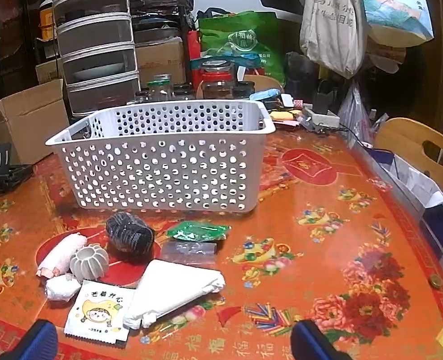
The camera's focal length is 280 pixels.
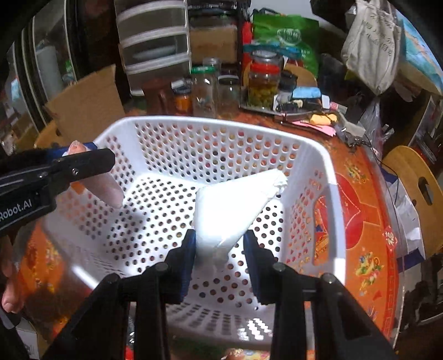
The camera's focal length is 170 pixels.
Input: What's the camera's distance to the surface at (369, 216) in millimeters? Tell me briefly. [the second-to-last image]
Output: It's roughly 387 millimetres from the lens.
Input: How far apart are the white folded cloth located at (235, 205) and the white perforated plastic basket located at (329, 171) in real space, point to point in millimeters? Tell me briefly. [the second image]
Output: Around 107 millimetres.
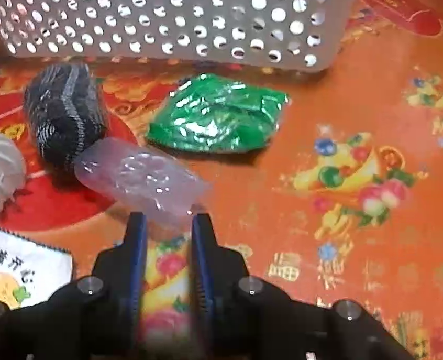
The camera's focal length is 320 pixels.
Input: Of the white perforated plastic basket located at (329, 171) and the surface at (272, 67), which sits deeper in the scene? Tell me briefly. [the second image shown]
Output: The more distant is the surface at (272, 67).
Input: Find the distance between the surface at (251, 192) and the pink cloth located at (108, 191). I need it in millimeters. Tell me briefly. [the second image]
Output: Around 126 millimetres, point to point.
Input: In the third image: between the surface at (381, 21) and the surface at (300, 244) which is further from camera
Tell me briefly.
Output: It's the surface at (381, 21).
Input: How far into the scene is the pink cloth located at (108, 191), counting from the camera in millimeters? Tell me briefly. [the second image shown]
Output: It's 132 millimetres away.
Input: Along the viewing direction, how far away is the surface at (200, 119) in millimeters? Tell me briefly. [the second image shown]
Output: I'd say 206 millimetres.
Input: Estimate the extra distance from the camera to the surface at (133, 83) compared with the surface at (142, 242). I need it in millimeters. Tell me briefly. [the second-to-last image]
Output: Estimated 224 millimetres.
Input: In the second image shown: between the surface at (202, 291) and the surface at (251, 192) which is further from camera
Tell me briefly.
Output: Probably the surface at (202, 291).
